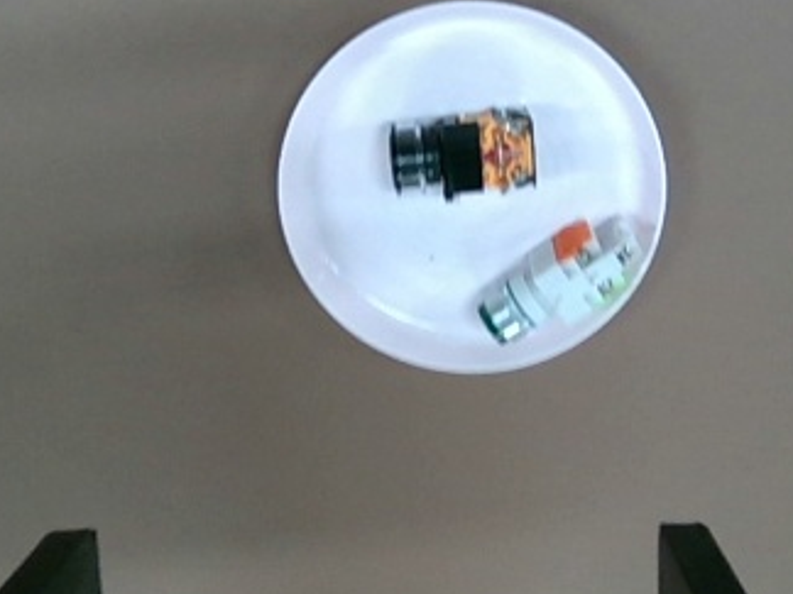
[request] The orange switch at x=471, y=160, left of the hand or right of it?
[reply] Right.
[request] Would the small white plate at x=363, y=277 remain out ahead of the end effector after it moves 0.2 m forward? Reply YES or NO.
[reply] YES.
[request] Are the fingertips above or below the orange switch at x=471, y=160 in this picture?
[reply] Below.
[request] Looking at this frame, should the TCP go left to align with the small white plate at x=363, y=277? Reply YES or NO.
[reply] YES.
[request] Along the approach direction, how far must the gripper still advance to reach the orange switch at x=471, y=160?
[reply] 276 mm.
